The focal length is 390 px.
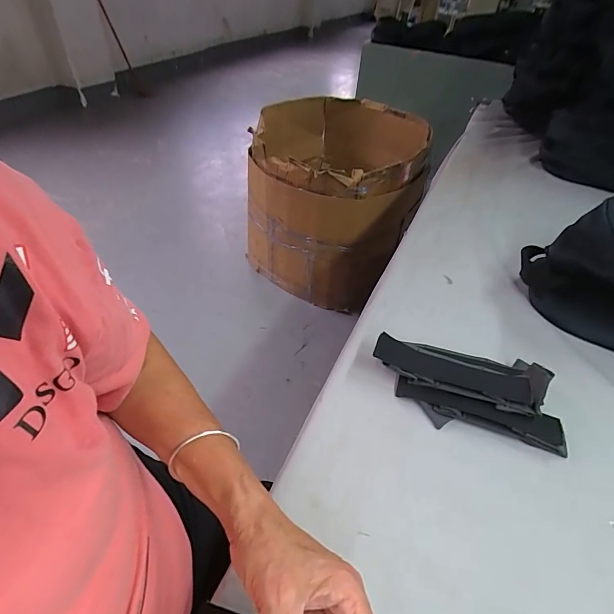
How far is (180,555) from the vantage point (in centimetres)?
34.9

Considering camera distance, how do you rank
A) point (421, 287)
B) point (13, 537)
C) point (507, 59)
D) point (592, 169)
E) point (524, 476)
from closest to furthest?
point (13, 537), point (524, 476), point (421, 287), point (592, 169), point (507, 59)

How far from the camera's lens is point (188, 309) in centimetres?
163.8

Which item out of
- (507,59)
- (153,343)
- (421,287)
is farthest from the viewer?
(507,59)

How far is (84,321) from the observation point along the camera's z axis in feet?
0.72

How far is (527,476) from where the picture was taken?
0.41 metres

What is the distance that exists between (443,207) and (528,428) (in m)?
0.56

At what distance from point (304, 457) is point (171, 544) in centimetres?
14.7

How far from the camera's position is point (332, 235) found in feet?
5.05

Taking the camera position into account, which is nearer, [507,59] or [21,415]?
[21,415]

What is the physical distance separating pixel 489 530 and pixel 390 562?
106mm

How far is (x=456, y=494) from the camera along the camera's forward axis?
1.302ft

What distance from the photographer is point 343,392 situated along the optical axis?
0.48 metres

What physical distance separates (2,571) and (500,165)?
49.50 inches

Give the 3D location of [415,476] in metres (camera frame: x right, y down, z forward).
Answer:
(0.116, 0.180, 0.409)

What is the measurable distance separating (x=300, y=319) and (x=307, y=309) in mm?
89

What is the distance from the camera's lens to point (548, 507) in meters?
0.39

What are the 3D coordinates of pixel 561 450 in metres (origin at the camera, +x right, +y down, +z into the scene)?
(0.283, 0.160, 0.430)

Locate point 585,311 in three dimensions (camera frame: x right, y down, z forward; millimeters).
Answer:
(399, 7, 552)

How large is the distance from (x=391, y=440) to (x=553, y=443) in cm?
18.0

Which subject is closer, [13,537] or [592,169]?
[13,537]

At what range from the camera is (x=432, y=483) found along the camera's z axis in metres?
0.41
